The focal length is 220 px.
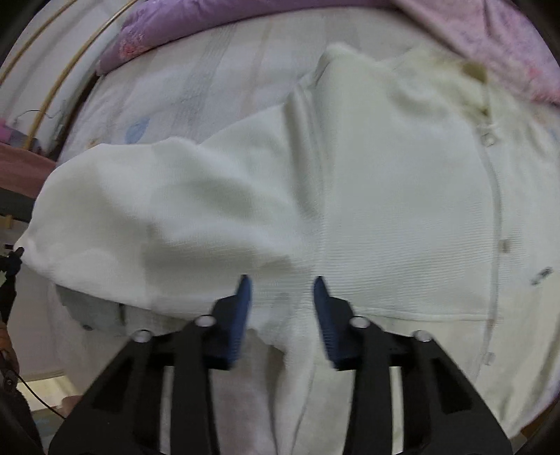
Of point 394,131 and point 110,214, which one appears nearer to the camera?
point 110,214

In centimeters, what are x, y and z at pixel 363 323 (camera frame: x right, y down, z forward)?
(3.2, 3.8, 7.3)

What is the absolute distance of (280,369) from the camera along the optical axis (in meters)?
0.181

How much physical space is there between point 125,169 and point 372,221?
10.27 inches

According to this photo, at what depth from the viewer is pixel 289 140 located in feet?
0.726

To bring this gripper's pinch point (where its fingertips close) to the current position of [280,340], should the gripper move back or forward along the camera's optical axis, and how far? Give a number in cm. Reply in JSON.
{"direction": "forward", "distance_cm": 4.2}

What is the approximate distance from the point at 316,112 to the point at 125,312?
35.3 cm

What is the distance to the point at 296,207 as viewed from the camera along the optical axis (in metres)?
0.206

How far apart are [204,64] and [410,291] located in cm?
44.2

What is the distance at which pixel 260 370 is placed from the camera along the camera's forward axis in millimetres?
188

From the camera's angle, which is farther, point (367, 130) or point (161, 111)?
point (161, 111)

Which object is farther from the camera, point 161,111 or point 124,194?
point 161,111

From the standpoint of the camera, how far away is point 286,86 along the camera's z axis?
236mm

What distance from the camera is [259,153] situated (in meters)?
0.226

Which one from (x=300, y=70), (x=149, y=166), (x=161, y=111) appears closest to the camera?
(x=149, y=166)

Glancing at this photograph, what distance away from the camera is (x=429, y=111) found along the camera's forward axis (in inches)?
7.56

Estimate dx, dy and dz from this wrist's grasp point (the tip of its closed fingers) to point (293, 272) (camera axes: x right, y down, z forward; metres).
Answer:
(0.010, 0.004, 0.058)

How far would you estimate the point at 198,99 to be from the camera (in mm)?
262

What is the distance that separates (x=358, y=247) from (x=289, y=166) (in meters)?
0.106

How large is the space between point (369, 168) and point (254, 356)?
225 mm

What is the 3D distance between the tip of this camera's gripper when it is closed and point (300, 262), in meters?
0.061

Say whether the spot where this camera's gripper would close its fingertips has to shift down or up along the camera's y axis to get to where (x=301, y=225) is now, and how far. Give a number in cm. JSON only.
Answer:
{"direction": "up", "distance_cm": 3.8}

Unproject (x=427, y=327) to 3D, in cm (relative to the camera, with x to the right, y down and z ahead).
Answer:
(14.2, 9.6, 15.5)

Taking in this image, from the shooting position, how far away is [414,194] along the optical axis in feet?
0.604

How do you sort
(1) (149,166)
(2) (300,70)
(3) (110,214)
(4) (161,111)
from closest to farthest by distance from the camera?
(3) (110,214) → (1) (149,166) → (2) (300,70) → (4) (161,111)

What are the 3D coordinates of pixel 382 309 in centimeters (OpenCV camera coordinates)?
(9.3, 7.5, 17.1)

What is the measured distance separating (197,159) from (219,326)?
182mm
